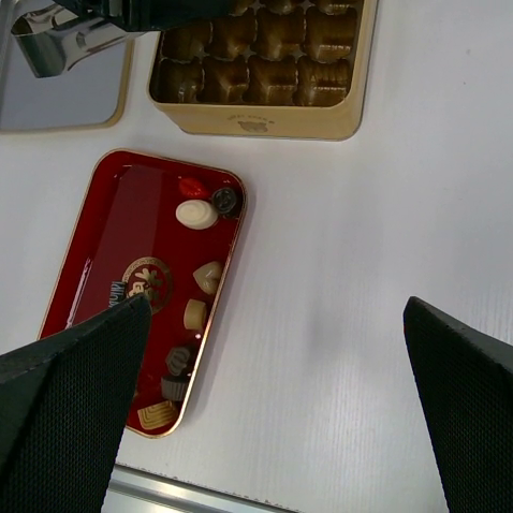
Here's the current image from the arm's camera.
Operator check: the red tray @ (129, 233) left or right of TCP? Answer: left
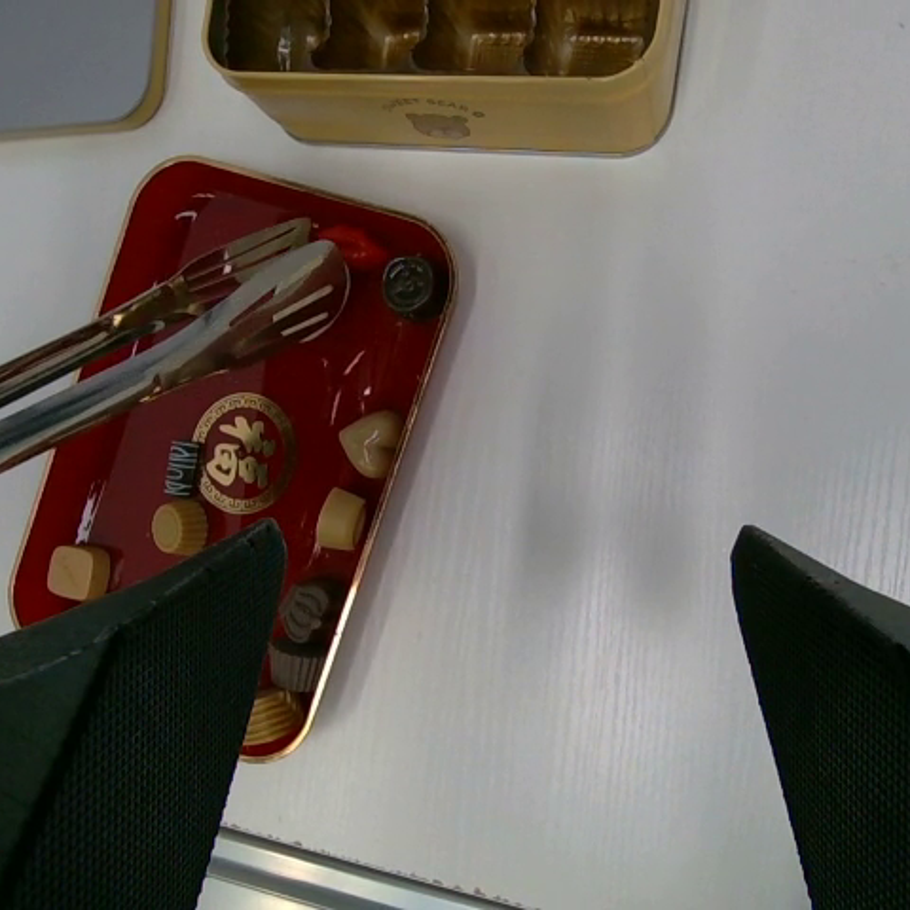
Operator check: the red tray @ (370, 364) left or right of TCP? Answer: left
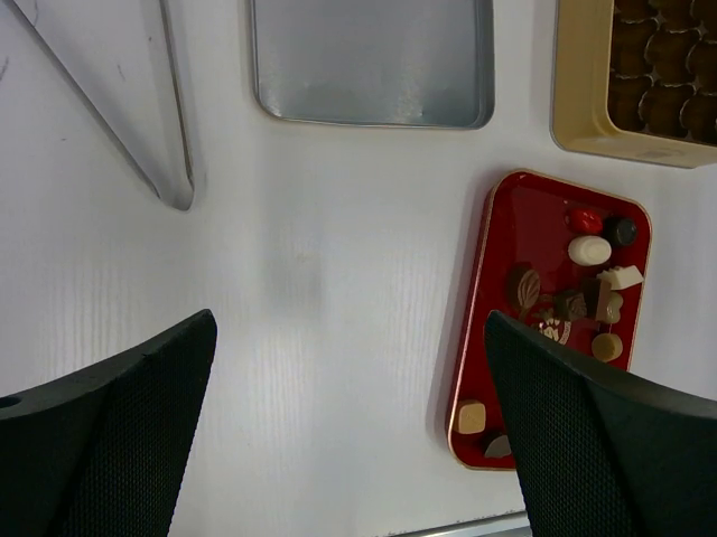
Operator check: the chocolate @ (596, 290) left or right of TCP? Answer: right
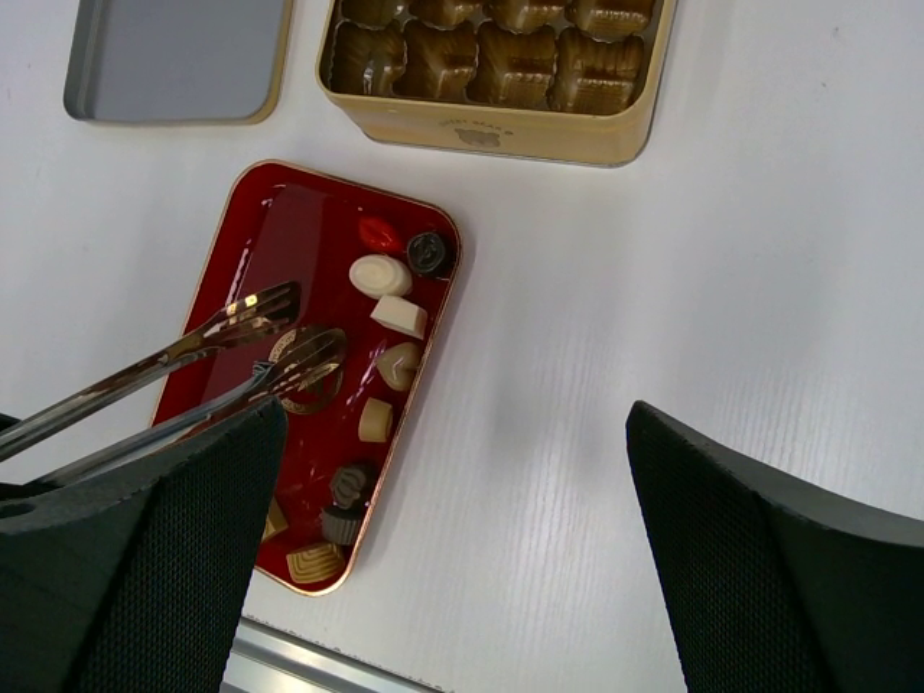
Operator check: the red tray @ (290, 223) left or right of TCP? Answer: left
